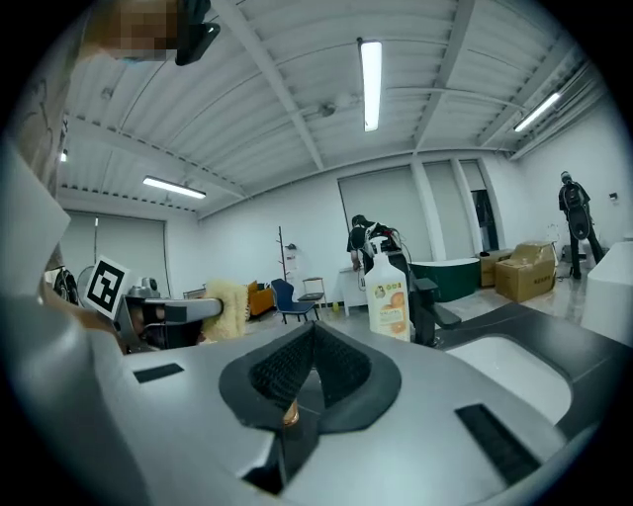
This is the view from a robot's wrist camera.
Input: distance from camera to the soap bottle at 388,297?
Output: 0.3 meters
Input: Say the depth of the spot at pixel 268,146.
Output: 2.1 meters
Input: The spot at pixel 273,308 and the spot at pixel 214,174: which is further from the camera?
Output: The spot at pixel 273,308
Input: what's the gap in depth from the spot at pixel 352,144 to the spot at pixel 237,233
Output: 1.1 meters
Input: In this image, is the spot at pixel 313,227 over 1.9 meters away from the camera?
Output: Yes
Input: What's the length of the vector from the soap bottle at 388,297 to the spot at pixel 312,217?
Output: 2.8 meters
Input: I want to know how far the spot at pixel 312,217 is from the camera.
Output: 3.0 meters
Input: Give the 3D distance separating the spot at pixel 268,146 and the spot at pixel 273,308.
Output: 3.2 meters
